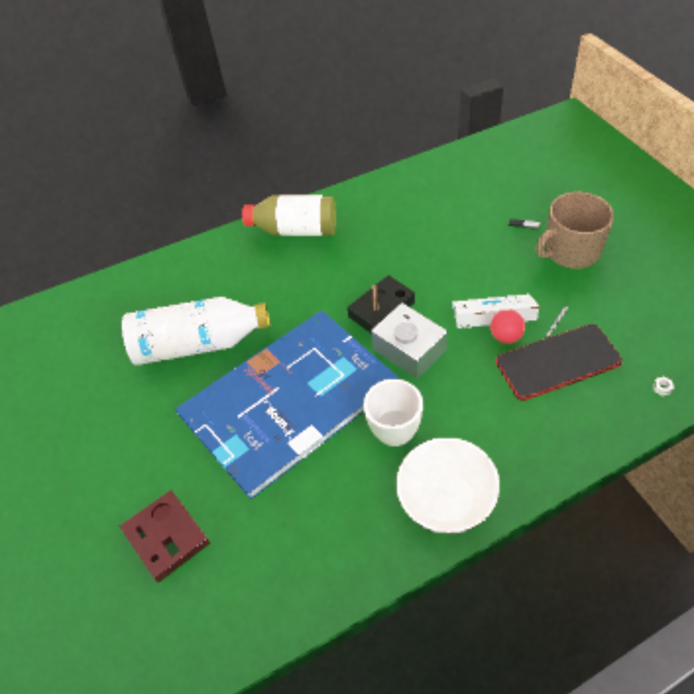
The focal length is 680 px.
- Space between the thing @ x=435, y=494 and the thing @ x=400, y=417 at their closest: 1.9 cm
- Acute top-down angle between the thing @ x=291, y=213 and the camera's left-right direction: 5°
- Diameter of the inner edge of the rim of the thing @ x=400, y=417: 5.8 cm
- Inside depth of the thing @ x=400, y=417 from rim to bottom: 4.9 cm
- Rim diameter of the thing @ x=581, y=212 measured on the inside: 7.8 cm
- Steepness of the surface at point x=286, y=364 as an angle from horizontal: 0°
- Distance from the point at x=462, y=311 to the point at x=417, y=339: 8.2 cm
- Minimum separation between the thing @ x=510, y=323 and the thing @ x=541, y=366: 0.9 cm
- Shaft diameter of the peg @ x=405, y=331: 2.9 cm
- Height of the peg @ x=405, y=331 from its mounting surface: 0.6 cm
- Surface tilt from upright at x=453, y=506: 90°
